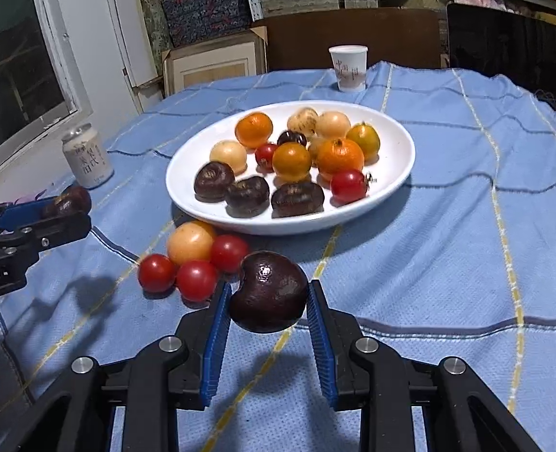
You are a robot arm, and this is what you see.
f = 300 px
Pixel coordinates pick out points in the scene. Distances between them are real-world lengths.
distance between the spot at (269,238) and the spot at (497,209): 21.4 cm
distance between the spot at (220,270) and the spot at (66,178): 42.6 cm
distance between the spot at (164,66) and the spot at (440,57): 145.9 cm
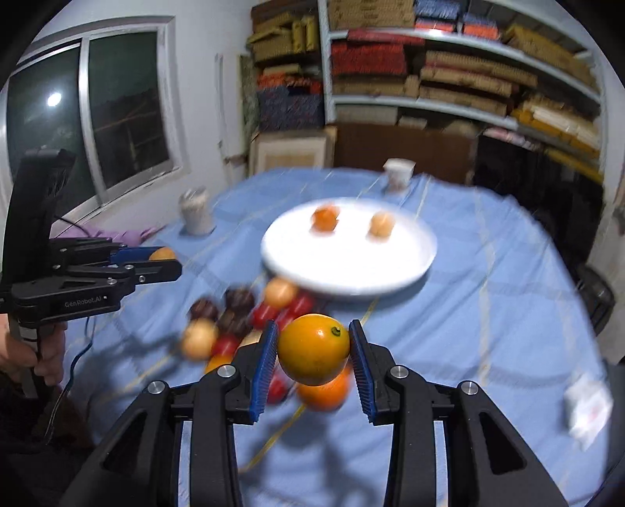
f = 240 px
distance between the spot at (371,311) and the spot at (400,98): 135.3 cm
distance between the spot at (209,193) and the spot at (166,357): 151.9 cm
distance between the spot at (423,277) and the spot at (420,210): 25.3 cm
